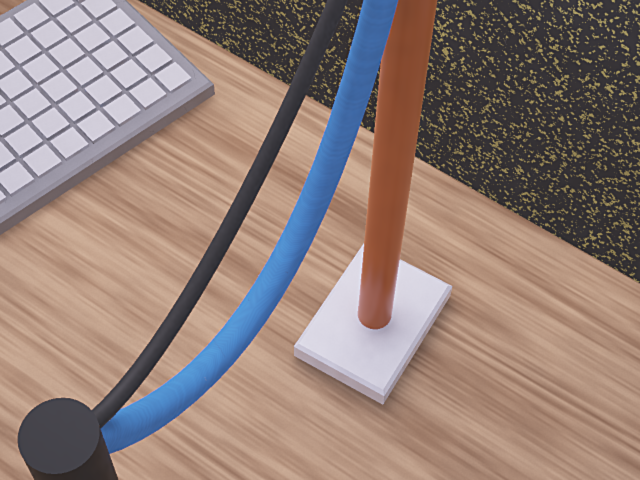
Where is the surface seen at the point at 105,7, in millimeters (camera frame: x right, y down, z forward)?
(-135, -146, 761)

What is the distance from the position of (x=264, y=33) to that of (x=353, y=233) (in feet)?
1.384

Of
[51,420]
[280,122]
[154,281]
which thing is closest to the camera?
[51,420]

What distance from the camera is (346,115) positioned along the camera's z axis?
0.431 meters

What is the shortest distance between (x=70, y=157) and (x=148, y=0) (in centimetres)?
48.3

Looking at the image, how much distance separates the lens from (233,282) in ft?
2.229

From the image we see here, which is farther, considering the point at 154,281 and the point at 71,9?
the point at 71,9

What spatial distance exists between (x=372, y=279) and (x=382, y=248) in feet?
0.105

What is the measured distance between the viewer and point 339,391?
646 mm

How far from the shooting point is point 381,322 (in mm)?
643

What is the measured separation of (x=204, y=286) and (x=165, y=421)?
0.050m

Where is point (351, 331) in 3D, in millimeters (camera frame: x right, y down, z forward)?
(17, 49, 648)

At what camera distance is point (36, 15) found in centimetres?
75.7

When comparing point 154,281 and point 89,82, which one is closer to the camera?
point 154,281

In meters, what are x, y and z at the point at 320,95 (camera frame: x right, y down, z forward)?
(0.000, -0.130, 1.092)

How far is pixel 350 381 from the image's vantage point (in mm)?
640

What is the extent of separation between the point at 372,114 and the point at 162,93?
0.367 m

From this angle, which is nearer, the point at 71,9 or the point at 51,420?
the point at 51,420

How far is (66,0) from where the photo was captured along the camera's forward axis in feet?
2.505

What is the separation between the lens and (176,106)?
72.7 cm

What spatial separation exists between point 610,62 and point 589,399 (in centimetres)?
29.0

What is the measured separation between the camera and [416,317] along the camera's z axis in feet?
2.142

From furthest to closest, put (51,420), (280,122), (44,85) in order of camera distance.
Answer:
(44,85), (280,122), (51,420)
